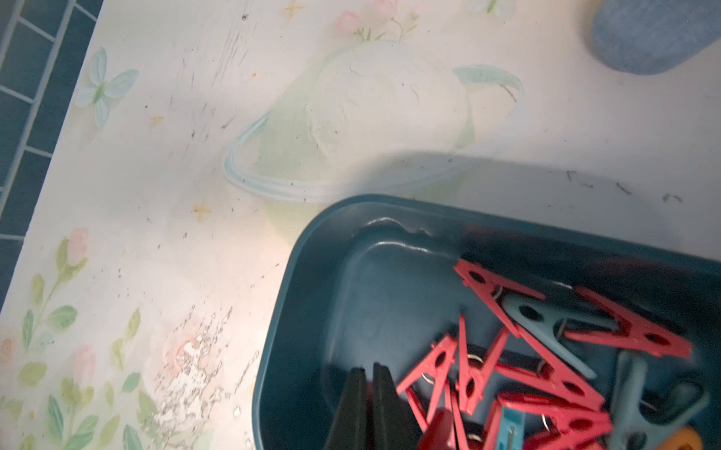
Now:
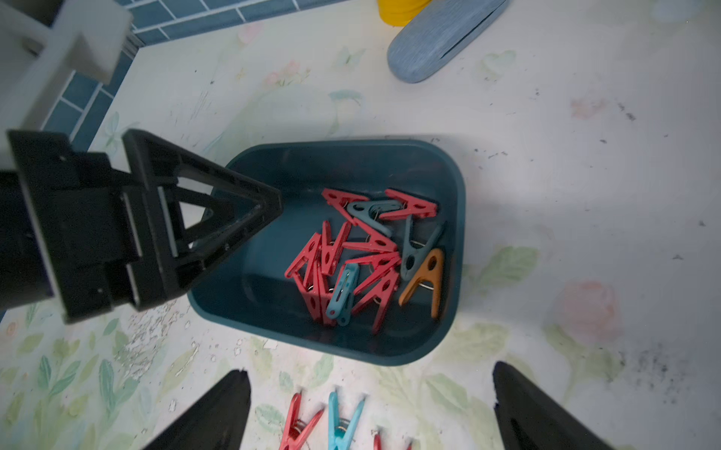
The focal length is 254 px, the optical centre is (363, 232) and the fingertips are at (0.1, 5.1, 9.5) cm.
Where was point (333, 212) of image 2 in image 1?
[472, 299]
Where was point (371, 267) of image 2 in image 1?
[552, 424]
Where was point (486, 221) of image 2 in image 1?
out of view
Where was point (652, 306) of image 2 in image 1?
out of view
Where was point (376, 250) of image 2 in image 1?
[564, 398]
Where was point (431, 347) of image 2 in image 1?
out of view
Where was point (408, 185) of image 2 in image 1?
[623, 288]
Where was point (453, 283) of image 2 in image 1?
out of view
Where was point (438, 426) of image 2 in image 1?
out of view
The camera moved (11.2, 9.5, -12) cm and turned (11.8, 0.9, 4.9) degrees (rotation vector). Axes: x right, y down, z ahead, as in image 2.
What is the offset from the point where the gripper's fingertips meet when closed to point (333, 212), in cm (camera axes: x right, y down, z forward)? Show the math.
In image 1: (472, 299)
Lens distortion: small
With the camera's turn undone = (472, 299) rotated by (-11.8, -0.9, -4.9) degrees = (483, 348)
Shift in x = 483 - 333 = 150 px
Pixels from centre = 483 - 363 = 120 px
Depth = (focal length × move right - pixels from centre × move ahead) / shift = (254 × 11.2 - 120 × (-12)) / 150 = (2844.8 - (-1440)) / 150 = 4284.8 / 150 = 28.6 cm
Right of the camera ≈ -3.3 cm
Down from the camera ≈ -2.1 cm
Offset = (right, down, depth) - fingertips = (-3.3, -2.1, 28.6) - (0.1, 5.1, 9.5) = (-3.4, -7.2, 19.1) cm
Between the fingers? no
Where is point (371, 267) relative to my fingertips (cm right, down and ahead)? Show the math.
In image 1: (552, 424)
Lens distortion: small
With the camera's turn undone = (552, 424) rotated by (-11.8, -0.9, -4.9) degrees = (604, 497)
Shift in x = 604 - 371 = 233 px
Pixels from centre = 604 - 363 = 241 px
Depth = (focal length × move right - pixels from centre × move ahead) / shift = (254 × 11.2 - 241 × (-12)) / 233 = (2844.8 - (-2892)) / 233 = 5736.8 / 233 = 24.6 cm
Right of the camera ≈ 0.8 cm
Down from the camera ≈ 3.1 cm
Offset = (right, down, depth) - fingertips = (0.8, 3.1, 24.6) - (0.1, 5.1, 9.5) = (0.7, -2.0, 15.1) cm
Between the fingers? no
